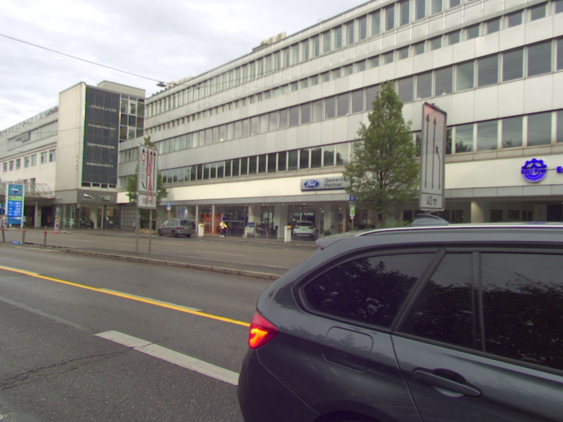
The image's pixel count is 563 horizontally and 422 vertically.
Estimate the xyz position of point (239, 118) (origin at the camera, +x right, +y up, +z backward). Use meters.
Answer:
(-3.93, 8.30, -40.76)

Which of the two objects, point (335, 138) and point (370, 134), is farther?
point (335, 138)

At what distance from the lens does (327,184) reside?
3235 cm

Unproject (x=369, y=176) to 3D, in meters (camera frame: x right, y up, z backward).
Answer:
(5.83, 2.23, -30.01)

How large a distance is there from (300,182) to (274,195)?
123 inches

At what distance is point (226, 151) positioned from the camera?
4214cm

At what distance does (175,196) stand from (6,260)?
34703 millimetres

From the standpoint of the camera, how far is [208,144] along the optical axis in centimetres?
4863

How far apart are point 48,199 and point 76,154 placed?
29.1 feet

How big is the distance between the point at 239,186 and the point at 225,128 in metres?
6.29

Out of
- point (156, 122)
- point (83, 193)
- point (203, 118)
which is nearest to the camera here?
point (203, 118)

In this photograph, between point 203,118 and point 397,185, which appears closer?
point 397,185

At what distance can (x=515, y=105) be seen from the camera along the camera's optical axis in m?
23.7

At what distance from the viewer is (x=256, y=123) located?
4178 centimetres

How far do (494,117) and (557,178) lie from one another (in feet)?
14.6

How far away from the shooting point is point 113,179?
6019cm

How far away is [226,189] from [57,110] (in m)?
38.1

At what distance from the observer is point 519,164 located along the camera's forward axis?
23.4 metres

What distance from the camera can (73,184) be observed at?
57484 millimetres

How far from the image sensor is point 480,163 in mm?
24777

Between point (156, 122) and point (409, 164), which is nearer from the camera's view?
point (409, 164)

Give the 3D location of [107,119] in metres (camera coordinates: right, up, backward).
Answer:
(-24.04, 12.22, -59.58)

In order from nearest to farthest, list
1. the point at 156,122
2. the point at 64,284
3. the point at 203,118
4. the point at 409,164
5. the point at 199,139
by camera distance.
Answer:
1. the point at 64,284
2. the point at 409,164
3. the point at 199,139
4. the point at 203,118
5. the point at 156,122
